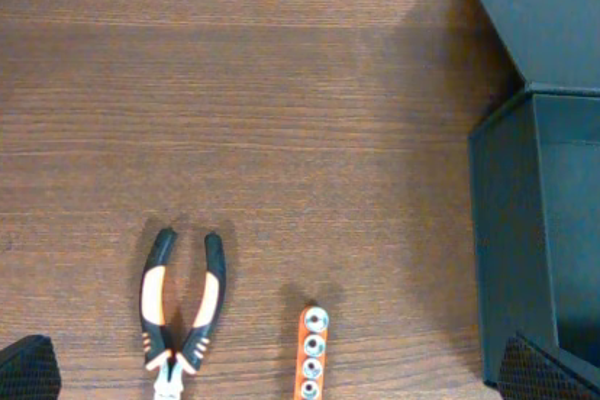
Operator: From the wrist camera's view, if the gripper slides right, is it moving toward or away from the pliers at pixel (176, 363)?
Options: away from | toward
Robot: away from
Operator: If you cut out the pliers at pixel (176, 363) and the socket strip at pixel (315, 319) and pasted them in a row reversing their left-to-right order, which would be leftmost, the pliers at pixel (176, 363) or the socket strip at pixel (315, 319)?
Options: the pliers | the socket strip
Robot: the socket strip
